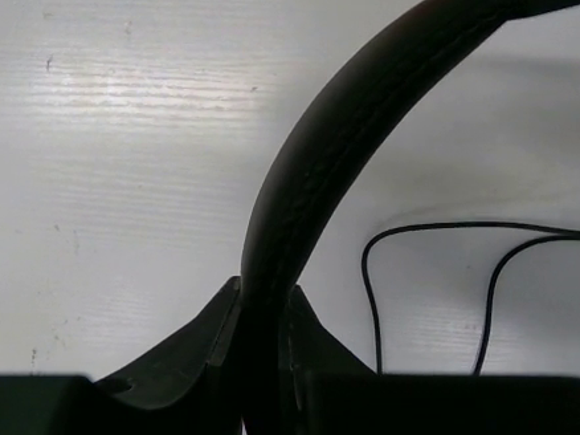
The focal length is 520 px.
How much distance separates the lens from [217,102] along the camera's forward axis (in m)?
0.307

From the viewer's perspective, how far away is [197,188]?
316 millimetres

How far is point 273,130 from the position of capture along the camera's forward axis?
310 millimetres

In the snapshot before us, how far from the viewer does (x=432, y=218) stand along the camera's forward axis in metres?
0.322

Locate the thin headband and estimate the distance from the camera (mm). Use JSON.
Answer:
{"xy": [351, 109], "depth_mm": 99}

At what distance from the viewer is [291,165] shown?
0.106 metres

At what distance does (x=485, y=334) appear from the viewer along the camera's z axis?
337 millimetres

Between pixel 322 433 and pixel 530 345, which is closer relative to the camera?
pixel 322 433

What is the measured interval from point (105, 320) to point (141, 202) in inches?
3.23

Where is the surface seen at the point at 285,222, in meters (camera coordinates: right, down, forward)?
(-0.001, 0.001, 0.104)

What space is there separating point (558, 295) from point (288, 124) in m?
0.204

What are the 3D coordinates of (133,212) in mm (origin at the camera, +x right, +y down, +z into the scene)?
(-96, -3, 319)

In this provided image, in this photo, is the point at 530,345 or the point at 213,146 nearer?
the point at 213,146

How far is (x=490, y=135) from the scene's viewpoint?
31.3 centimetres

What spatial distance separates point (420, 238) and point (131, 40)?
208 mm

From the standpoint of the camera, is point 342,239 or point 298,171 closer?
point 298,171

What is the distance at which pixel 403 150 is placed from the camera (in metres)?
0.314

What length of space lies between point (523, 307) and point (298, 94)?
197 mm
